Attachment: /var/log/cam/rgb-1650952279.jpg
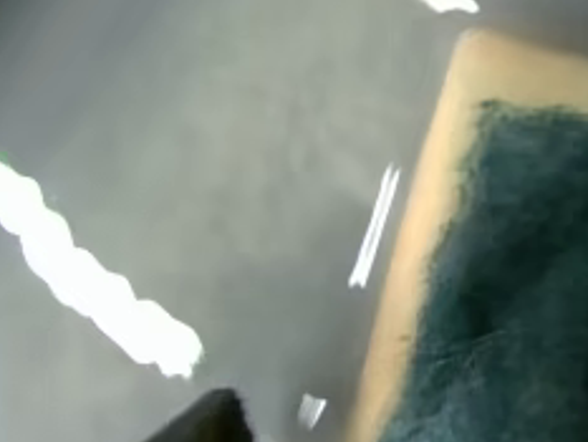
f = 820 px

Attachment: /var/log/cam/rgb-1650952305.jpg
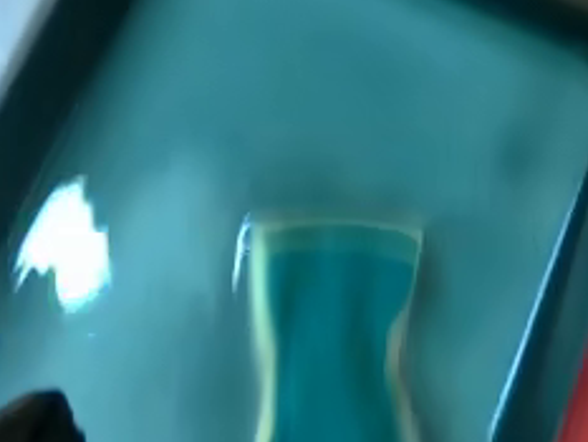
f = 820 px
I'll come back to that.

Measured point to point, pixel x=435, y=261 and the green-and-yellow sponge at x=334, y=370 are 5 centimeters apart.
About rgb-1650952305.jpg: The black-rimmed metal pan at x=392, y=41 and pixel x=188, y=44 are 7 centimeters apart.
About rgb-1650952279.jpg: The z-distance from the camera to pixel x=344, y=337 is 11 centimeters.
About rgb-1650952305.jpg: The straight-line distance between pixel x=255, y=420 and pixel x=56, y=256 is 8 centimeters.
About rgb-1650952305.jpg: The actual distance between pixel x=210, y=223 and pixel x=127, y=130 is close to 4 centimeters.
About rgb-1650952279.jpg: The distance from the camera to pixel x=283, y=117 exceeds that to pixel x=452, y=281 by 3 centimeters.
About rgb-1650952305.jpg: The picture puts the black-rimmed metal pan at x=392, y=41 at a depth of 29 centimeters.
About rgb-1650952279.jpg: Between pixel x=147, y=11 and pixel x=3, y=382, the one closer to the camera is pixel x=147, y=11.
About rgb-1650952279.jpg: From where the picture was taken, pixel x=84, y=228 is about 12 centimeters away.
